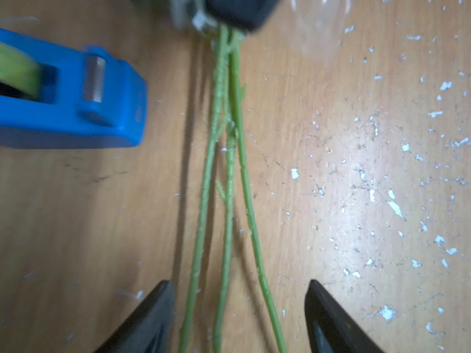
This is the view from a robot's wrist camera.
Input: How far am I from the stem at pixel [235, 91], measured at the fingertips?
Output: ~0.129 m
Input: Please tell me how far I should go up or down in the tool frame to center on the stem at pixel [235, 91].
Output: 0.075 m up
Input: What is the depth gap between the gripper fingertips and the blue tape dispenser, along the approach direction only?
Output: ~0.062 m
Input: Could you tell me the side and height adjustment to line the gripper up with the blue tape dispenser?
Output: 0.119 m left, 0.077 m up
